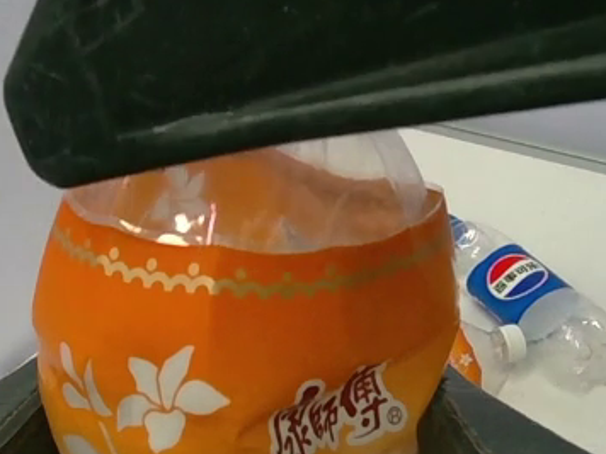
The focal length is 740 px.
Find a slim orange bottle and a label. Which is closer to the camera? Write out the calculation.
Slim orange bottle: pixel (247, 283), depth ≈ 8.1 cm
Label: pixel (508, 279), depth ≈ 65.5 cm
Comparison: 8.1 < 65.5
Closer to the camera: slim orange bottle
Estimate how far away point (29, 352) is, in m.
0.77
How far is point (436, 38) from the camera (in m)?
0.06
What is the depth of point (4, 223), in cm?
70.5
